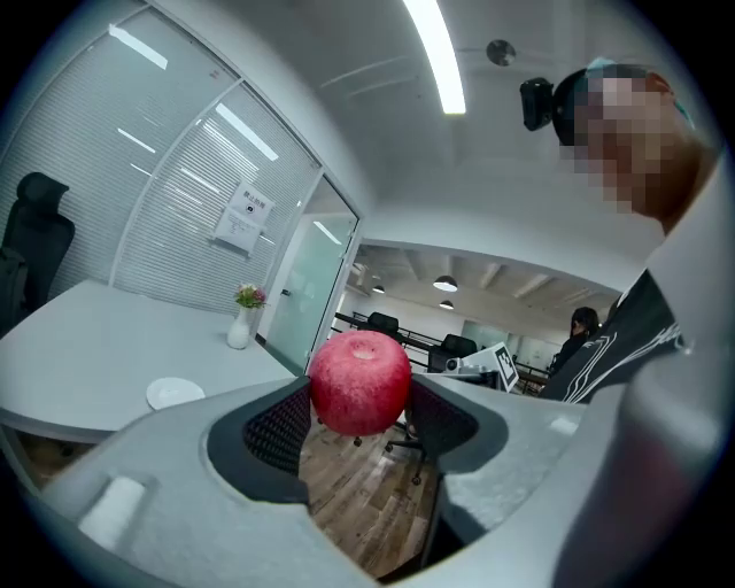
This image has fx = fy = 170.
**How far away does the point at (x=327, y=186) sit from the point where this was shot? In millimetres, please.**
1831 mm.

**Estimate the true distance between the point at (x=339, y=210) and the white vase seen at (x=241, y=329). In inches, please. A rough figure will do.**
That's roughly 74 in.

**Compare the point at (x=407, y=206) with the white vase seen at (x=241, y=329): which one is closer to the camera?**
The closer one is the white vase seen at (x=241, y=329).

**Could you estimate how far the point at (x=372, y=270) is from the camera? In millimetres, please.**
Approximately 6537 mm.

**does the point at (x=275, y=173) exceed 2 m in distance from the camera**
no

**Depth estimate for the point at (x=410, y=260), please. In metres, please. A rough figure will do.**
Maybe 5.27 m.

